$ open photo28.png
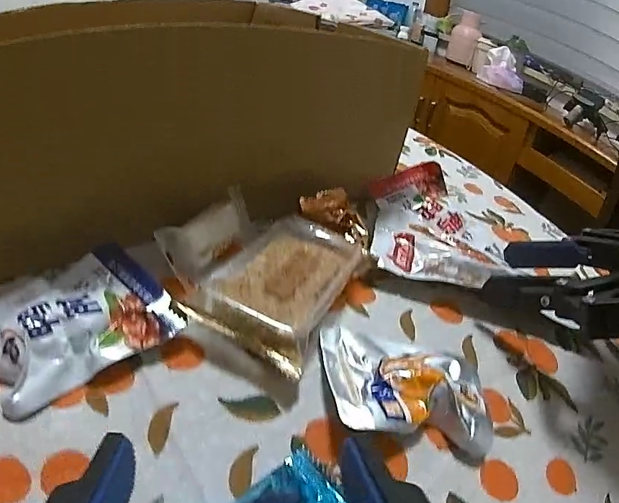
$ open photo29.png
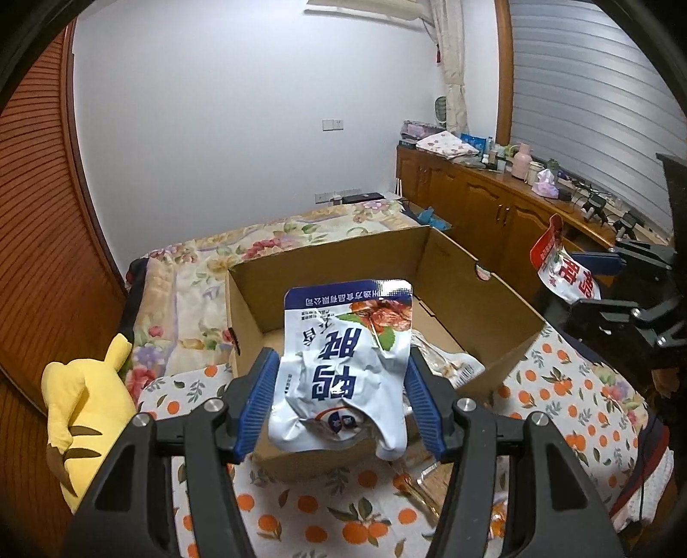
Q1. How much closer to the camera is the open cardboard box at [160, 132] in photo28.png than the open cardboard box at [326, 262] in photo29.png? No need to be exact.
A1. 15cm

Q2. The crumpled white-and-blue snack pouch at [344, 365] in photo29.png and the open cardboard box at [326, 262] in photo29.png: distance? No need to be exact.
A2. Around 25cm

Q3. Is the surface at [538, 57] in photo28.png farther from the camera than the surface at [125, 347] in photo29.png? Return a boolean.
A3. True

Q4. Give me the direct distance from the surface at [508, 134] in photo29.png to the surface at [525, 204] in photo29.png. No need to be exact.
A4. Around 75cm

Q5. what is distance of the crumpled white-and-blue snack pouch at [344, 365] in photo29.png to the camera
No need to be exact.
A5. Around 11cm

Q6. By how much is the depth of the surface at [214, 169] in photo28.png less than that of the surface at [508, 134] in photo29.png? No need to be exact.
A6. 116cm

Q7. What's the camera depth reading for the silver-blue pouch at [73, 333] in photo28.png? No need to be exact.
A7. Around 16cm

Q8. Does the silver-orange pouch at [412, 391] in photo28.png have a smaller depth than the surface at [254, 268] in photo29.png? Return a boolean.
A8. True

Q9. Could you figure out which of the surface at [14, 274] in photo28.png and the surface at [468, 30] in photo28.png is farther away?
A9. The surface at [468, 30] in photo28.png

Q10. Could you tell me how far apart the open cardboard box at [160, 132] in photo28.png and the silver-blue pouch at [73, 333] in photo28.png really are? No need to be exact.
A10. Around 10cm

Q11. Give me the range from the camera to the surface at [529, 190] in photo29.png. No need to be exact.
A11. Around 114cm

